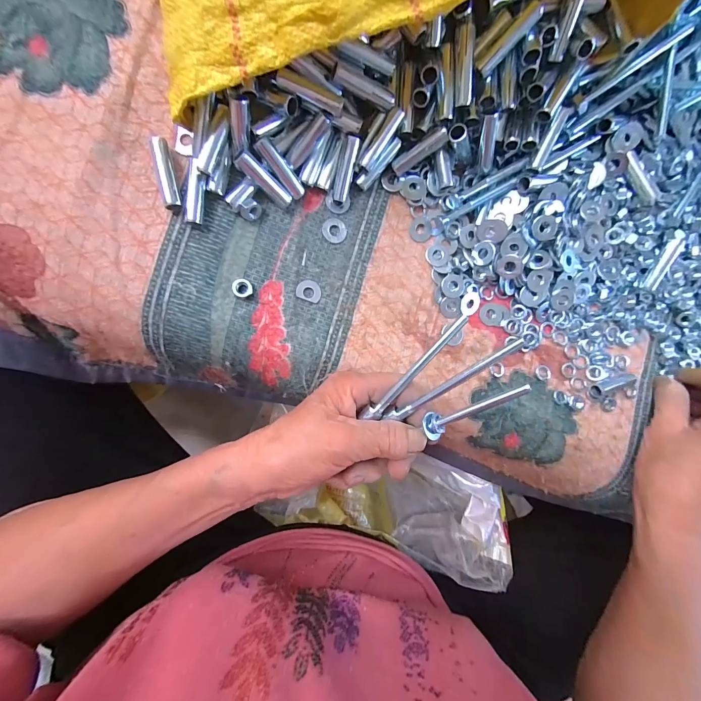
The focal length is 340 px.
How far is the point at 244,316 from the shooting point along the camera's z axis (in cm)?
24.1

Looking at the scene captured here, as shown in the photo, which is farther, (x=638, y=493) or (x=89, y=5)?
(x=638, y=493)

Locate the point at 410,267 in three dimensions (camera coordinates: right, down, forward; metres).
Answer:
(0.048, -0.066, 0.269)

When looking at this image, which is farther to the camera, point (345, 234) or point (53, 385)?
point (53, 385)

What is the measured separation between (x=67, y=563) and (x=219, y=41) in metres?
0.301

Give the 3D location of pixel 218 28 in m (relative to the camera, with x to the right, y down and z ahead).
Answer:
(-0.068, -0.168, 0.176)

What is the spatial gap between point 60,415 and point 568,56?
493mm

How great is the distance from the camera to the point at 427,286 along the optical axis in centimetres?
27.2

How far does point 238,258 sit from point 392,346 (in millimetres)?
130

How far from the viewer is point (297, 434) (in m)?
0.205

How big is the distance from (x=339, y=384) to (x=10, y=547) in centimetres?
21.9

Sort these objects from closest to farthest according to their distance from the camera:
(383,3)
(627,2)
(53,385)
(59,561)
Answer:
(383,3) < (59,561) < (627,2) < (53,385)

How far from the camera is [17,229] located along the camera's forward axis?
210 millimetres

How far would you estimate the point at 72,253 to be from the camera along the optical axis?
21.3 centimetres

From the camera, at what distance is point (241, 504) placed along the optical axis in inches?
8.69

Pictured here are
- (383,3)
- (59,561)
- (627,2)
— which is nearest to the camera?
(383,3)

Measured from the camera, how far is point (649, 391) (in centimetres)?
30.3

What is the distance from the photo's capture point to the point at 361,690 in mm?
185

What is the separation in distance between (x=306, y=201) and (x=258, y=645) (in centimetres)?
28.1

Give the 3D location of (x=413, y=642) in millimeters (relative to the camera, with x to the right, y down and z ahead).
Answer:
(42, 194, 225)

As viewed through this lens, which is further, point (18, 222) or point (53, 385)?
point (53, 385)

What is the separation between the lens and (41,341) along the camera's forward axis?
0.825 feet

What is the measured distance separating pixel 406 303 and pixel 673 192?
0.232 meters
